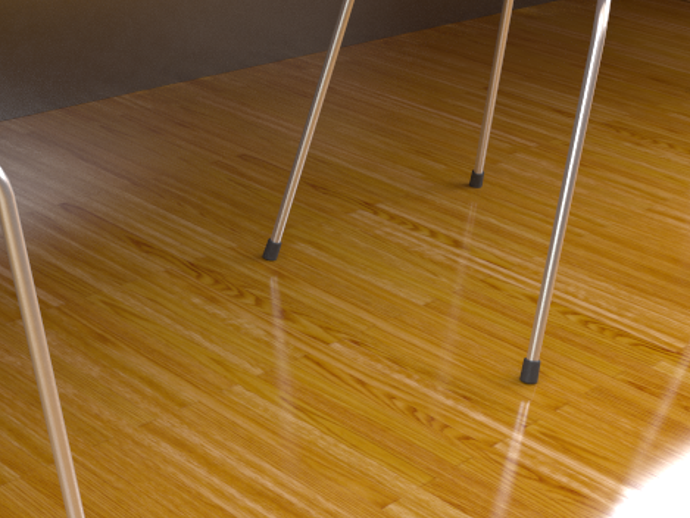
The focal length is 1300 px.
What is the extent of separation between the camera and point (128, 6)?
1.99 meters

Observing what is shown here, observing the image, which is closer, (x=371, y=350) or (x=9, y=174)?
(x=371, y=350)

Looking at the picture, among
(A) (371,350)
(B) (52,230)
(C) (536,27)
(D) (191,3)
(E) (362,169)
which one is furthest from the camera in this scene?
(C) (536,27)

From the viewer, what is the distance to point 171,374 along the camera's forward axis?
1.26 meters

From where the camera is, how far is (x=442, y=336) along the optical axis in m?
1.40

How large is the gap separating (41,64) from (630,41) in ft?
4.11

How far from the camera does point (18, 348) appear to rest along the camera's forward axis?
50.0 inches

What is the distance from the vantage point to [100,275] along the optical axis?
4.74 feet

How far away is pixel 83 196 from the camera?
1.65 metres

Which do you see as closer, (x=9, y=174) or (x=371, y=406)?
(x=371, y=406)

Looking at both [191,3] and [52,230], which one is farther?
[191,3]

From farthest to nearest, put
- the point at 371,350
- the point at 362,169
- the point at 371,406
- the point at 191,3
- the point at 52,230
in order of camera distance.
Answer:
1. the point at 191,3
2. the point at 362,169
3. the point at 52,230
4. the point at 371,350
5. the point at 371,406

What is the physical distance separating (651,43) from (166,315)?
1575mm

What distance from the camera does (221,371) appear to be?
128 cm

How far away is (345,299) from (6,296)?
1.22ft

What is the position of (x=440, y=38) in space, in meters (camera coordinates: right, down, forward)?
(0.18, -0.41, 2.54)

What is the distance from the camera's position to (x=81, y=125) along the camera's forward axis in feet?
6.21

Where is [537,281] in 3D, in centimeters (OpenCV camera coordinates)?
(22, 3, 156)

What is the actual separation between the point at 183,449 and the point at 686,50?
178cm

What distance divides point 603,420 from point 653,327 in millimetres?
236

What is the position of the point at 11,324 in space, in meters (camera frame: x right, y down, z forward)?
(-0.34, 0.07, 1.31)

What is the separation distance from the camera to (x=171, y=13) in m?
2.07

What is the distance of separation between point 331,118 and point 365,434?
92 cm
